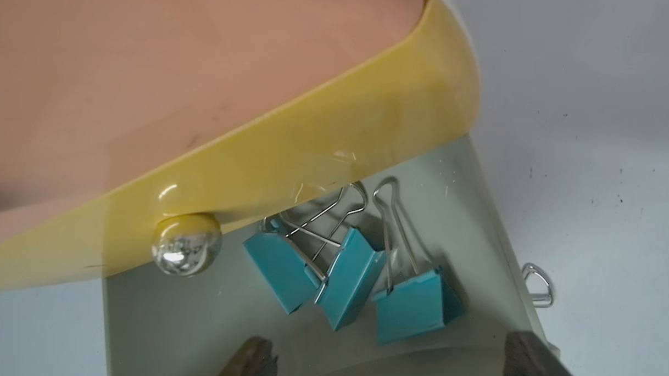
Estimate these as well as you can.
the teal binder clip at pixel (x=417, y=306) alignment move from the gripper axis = right by 2.5 centimeters; down by 6.8 centimeters
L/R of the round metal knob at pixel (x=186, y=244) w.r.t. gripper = left
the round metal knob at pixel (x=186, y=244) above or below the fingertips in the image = above
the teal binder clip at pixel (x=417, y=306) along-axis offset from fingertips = 6.9 centimeters
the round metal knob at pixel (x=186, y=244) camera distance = 12.6 centimeters
